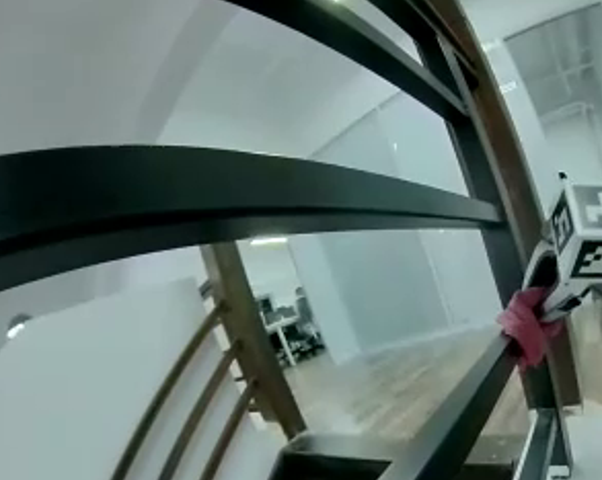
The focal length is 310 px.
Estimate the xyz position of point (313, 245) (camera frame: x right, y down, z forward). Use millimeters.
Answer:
(144, 59, 3953)

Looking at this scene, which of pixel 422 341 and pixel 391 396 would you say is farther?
pixel 422 341

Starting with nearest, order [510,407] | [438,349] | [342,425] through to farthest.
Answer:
1. [510,407]
2. [342,425]
3. [438,349]

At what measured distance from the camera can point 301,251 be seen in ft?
12.511

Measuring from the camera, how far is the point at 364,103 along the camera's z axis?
3436 mm

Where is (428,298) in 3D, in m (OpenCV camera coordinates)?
(1.250, 0.550, 2.947)

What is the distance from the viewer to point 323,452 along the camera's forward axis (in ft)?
3.887

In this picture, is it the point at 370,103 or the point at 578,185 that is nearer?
the point at 578,185

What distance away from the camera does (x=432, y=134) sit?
9.528 ft

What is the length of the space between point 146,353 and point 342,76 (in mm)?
3364

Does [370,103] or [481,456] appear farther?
[370,103]

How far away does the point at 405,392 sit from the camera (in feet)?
5.109

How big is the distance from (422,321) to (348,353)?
3.326 feet

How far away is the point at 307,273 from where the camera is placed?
373.6 cm

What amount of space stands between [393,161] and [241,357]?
2.458m

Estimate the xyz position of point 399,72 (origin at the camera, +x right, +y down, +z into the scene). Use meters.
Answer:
(0.104, -0.213, 0.382)

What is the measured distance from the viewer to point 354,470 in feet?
3.390

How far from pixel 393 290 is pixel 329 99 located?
2308 mm

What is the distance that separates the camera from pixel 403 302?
10.396ft

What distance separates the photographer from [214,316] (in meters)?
1.677

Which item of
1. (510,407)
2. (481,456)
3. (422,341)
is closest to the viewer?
(481,456)

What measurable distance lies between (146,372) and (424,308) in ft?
8.280

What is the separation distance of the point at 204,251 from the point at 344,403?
48.67 inches
